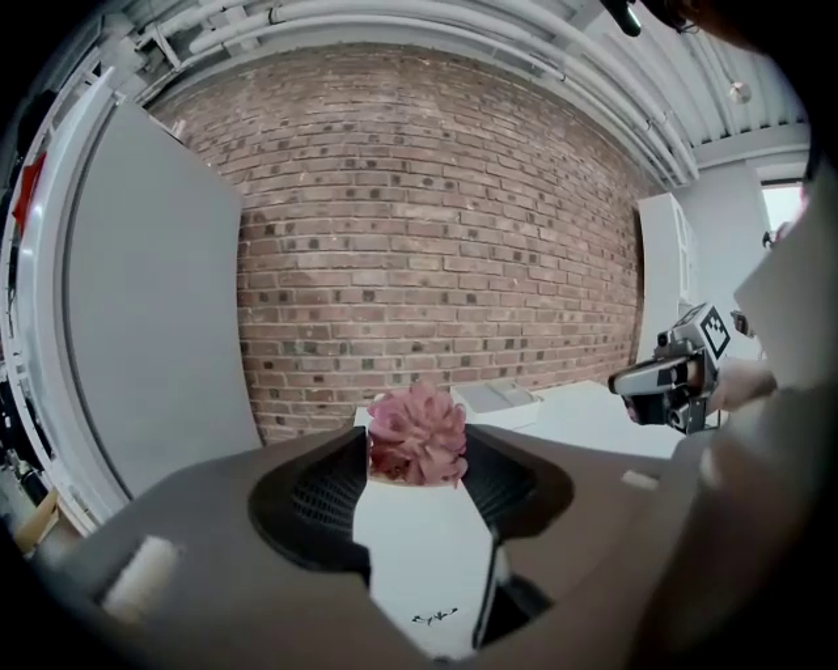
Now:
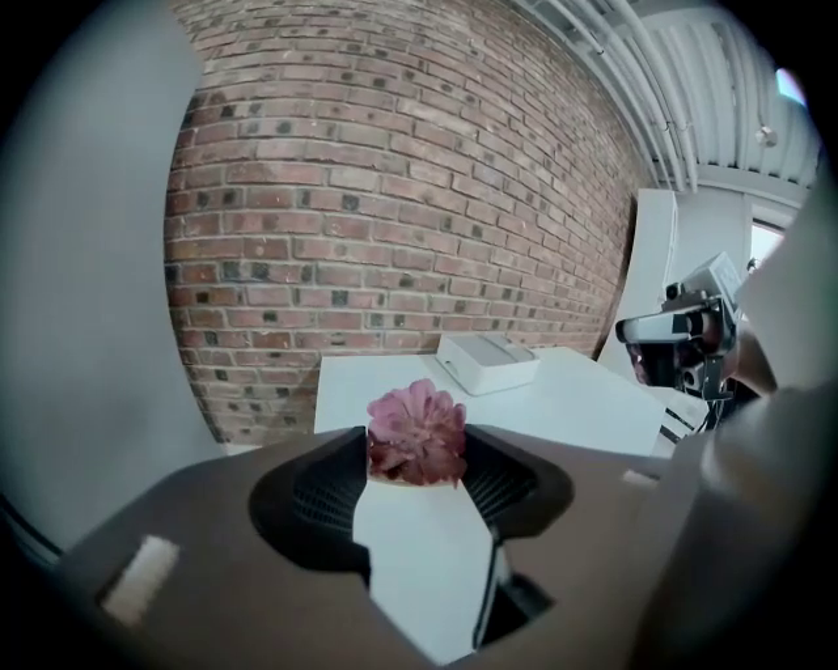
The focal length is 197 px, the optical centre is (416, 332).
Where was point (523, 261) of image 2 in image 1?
[520, 312]
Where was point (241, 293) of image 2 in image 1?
[297, 363]
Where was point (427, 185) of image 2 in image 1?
[423, 272]
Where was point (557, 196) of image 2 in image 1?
[546, 245]
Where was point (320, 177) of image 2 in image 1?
[345, 280]
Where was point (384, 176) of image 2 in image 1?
[390, 271]
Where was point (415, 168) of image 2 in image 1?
[413, 260]
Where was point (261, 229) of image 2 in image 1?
[308, 319]
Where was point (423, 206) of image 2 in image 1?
[423, 288]
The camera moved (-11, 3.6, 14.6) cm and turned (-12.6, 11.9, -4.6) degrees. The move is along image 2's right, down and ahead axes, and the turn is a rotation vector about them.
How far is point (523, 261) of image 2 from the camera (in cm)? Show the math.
Same point in image 1: (520, 312)
Lens distortion: too large to triangulate
Depth ≈ 64.0 cm
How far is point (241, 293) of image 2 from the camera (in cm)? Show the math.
Same point in image 1: (297, 363)
Lens distortion: too large to triangulate
Depth ≈ 38.4 cm
